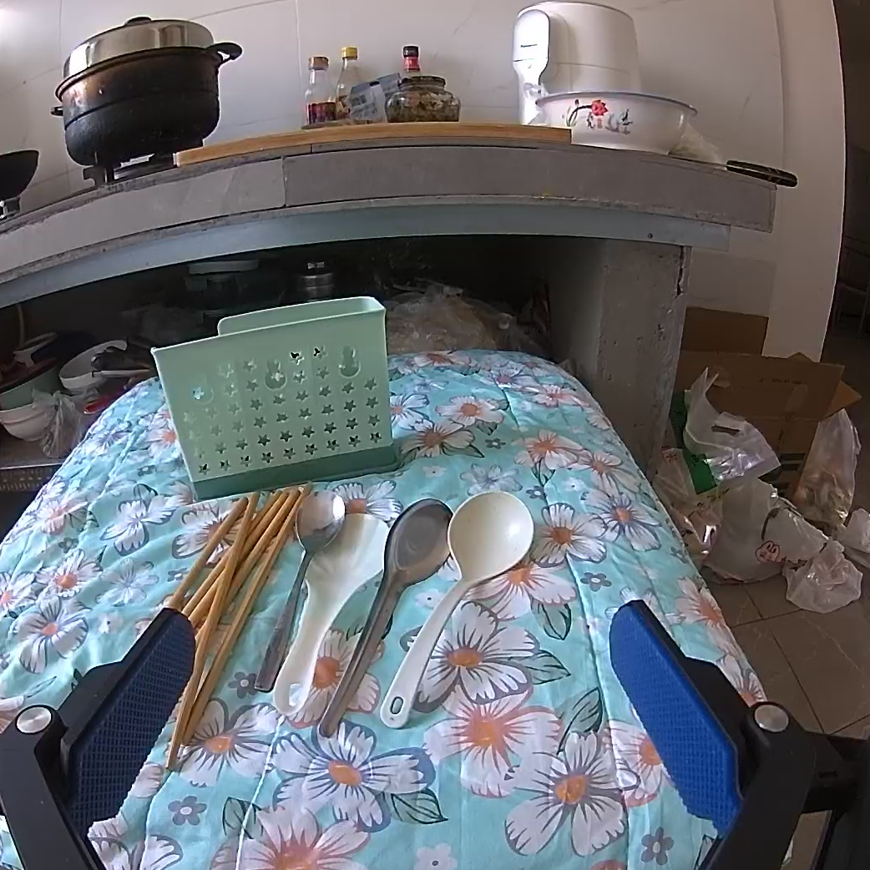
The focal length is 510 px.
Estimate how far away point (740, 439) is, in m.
0.711
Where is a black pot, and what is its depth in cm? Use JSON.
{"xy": [151, 100], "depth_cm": 55.1}
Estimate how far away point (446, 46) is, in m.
0.798
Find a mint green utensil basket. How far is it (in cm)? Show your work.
Location: (280, 398)
Endpoints: (171, 414), (387, 380)
Size in pixels = √((387 − 171)² + (414 − 380)²) = 219 px
Real size ≈ 17.9 cm
Depth = focal length × real size / size in pixels = 510 × 17.9 / 219 = 41.7 cm
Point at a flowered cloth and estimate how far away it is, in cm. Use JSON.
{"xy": [522, 809], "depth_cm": 19.2}
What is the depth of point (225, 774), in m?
0.216
